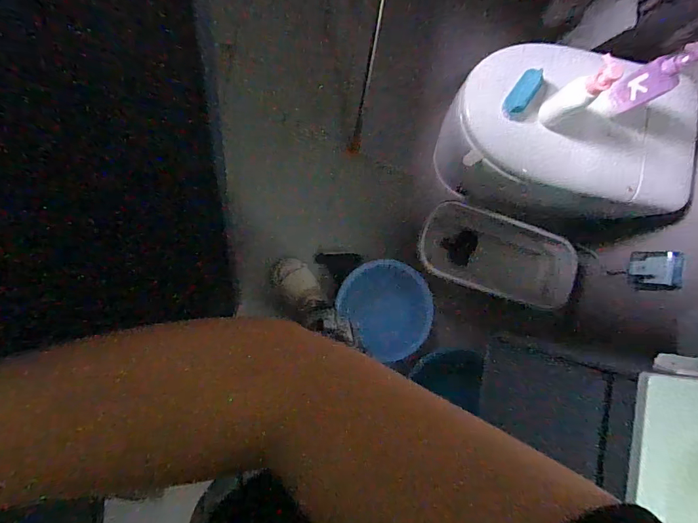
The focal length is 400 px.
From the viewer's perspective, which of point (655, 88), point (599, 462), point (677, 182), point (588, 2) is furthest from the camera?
point (588, 2)

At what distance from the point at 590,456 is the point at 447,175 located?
3.332ft

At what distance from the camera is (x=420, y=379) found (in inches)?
46.64

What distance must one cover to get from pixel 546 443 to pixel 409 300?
57.5cm

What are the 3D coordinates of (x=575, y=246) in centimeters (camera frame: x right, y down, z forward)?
(78.1, -5.1, 136.7)

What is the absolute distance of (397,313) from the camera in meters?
1.306

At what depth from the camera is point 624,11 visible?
4.020 feet

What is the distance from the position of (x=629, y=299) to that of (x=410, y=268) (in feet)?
2.320

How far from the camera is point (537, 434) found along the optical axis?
865 mm

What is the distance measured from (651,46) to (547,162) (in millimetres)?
499

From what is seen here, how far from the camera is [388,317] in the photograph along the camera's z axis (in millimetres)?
1306

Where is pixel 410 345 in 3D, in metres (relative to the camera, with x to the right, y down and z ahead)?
(0.203, 0.274, 1.300)

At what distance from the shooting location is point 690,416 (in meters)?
0.865

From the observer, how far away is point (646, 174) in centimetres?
109.9

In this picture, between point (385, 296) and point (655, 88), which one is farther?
point (385, 296)

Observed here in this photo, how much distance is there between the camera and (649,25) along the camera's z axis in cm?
121.6

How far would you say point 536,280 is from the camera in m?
1.427

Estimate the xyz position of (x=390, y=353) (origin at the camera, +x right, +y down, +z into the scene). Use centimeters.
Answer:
(13.7, 30.3, 130.3)

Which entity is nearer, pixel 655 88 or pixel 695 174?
pixel 655 88

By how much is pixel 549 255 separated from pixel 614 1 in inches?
32.13

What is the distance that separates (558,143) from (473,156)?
317 mm

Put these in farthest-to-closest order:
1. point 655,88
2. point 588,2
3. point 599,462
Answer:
point 588,2
point 655,88
point 599,462

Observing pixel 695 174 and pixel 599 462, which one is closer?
pixel 599 462
